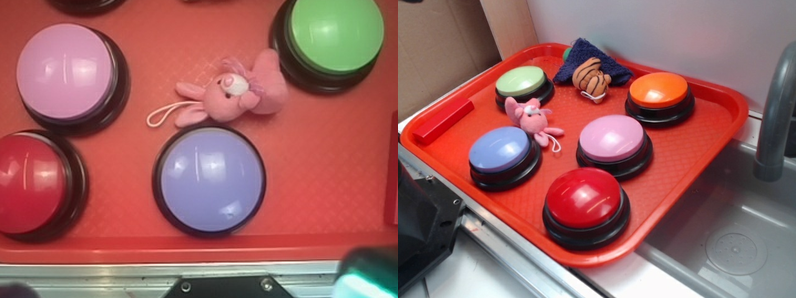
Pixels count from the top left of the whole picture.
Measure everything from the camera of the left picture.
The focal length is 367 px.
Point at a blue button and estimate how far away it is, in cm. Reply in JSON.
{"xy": [209, 178], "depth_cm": 25.7}
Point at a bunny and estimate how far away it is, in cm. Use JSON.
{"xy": [238, 95], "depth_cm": 26.1}
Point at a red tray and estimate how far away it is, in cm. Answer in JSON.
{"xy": [343, 206], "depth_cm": 29.2}
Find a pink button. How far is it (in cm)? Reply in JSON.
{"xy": [66, 74], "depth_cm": 26.3}
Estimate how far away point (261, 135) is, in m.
0.29
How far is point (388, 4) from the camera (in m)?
0.30
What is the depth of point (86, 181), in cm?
28.9
